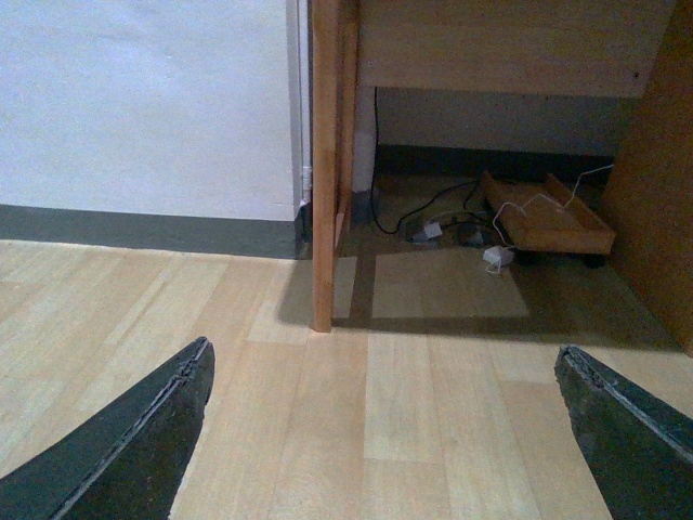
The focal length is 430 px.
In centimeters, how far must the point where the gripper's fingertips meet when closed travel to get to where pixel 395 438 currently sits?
62.6

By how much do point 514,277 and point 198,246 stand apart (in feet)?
2.67

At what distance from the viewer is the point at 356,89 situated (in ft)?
3.46

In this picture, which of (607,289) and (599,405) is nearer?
(599,405)

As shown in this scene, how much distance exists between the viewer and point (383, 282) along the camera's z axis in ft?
3.43

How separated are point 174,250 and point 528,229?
941mm

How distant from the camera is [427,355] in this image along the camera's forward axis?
2.738 feet

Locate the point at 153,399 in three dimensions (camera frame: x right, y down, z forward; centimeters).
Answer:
(-3.4, 2.4, 7.6)

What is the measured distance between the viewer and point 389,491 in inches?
23.54

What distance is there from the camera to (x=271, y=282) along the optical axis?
103.5 cm

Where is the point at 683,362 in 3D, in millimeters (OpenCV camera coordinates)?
(656, 187, 832)

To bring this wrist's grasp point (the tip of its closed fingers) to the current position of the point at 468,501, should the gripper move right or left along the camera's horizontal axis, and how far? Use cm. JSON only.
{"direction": "right", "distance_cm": 15.8}

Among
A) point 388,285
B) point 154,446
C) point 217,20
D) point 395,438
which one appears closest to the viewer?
point 154,446

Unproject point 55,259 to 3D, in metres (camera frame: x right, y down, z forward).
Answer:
(-0.750, -0.017, 1.107)

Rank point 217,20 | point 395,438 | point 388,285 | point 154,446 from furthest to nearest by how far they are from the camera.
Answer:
point 388,285, point 217,20, point 395,438, point 154,446

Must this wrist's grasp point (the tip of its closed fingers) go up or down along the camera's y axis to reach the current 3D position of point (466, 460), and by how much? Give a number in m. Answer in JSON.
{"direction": "down", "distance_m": 0.268}

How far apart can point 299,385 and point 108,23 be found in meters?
0.82

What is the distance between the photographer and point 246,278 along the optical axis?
41.04 inches

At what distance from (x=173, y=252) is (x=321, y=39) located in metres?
0.72

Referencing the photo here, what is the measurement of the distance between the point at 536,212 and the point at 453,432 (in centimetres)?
82.8

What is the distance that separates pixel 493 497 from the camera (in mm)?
591

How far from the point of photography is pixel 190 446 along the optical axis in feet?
0.29

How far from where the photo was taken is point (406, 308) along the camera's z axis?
96.1 centimetres

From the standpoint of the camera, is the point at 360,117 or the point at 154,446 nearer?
the point at 154,446

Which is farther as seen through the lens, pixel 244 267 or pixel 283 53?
pixel 244 267

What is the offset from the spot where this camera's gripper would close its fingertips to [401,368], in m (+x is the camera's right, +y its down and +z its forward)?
(0.093, 0.169, 0.700)

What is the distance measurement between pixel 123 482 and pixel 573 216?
4.588ft
